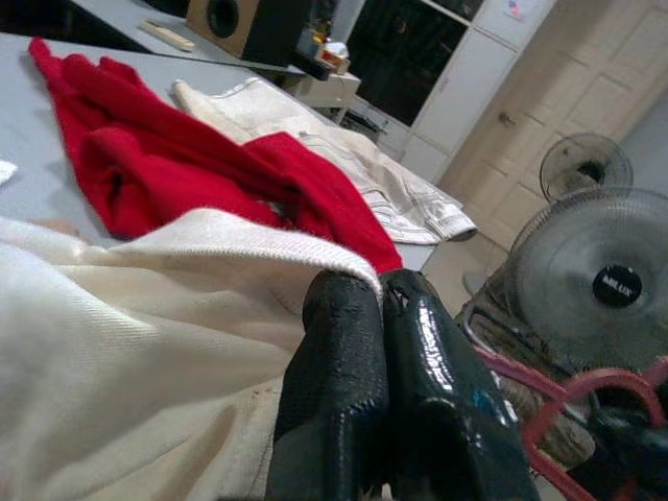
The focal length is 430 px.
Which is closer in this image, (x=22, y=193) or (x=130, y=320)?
(x=130, y=320)

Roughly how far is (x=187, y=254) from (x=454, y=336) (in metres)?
0.06

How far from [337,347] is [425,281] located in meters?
0.03

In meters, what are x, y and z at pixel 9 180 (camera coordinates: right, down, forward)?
(-0.298, -0.066, 0.383)

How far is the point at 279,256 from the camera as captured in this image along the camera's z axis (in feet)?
0.29

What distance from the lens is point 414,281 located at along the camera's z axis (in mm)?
82

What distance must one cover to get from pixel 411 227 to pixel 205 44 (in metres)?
0.76

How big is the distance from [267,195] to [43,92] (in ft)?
1.08

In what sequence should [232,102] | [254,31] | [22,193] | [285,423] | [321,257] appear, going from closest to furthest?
[285,423], [321,257], [22,193], [232,102], [254,31]

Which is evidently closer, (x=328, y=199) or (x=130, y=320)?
(x=130, y=320)

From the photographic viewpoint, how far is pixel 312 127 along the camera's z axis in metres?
0.79

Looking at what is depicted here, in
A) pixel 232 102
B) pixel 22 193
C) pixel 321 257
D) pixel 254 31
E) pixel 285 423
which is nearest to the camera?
pixel 285 423

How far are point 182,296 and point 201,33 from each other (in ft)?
4.07

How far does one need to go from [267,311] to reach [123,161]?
354 mm

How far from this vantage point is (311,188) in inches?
18.65

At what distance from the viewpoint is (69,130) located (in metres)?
0.48

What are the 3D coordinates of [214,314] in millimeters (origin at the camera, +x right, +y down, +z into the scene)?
(-30, 15, 103)

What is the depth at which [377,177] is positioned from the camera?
2.616ft

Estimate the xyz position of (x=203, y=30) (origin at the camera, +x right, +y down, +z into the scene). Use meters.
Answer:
(-0.361, -0.602, 1.135)

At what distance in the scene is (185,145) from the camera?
1.562 feet

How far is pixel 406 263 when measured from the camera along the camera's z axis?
62.8 centimetres

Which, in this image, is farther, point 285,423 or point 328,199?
point 328,199

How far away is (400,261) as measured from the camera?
0.52 m
